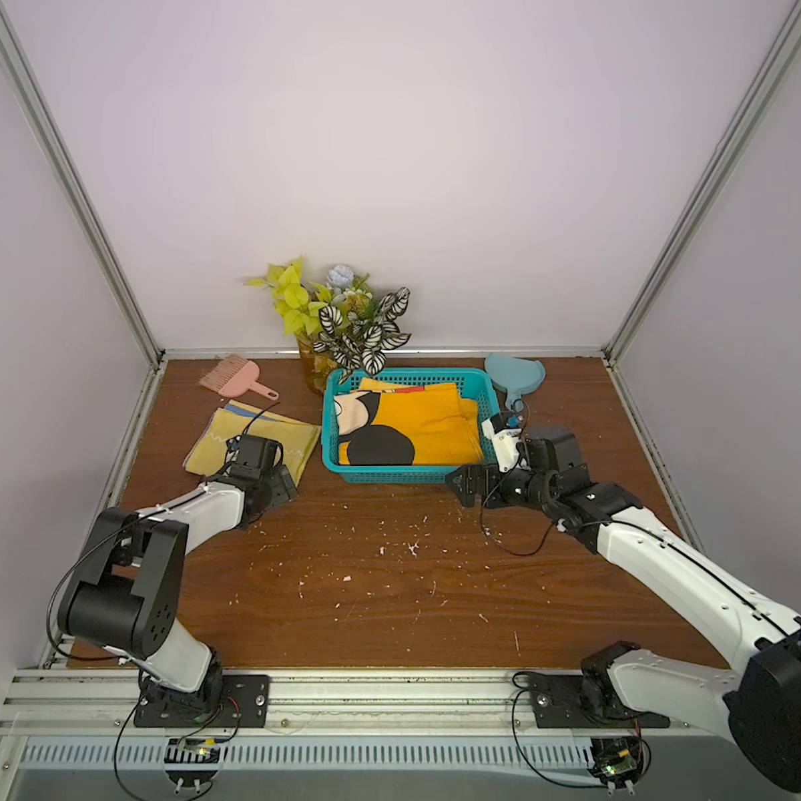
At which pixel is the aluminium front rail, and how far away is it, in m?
(38, 753), 0.717 m
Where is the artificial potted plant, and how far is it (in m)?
(347, 324), 0.928 m
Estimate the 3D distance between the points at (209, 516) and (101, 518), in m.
0.132
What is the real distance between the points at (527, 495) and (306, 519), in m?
0.442
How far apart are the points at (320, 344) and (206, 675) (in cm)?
57.2
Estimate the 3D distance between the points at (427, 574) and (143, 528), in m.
0.541
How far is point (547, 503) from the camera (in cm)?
63.4
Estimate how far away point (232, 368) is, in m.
1.202
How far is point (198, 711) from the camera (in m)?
0.683
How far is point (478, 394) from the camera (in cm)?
105.8
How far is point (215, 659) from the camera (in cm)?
68.0
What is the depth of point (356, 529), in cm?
93.3
